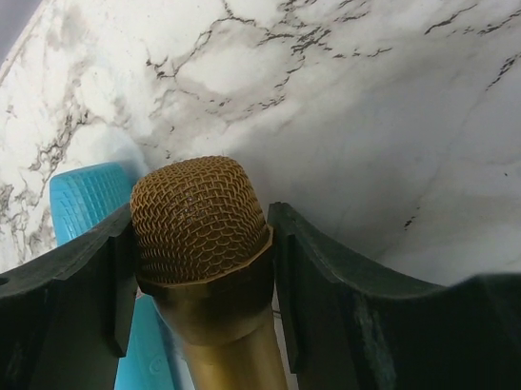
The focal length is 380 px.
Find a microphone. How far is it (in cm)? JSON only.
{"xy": [205, 266], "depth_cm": 11.3}
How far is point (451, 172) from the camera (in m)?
0.113
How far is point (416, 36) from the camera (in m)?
0.112
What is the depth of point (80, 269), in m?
0.084
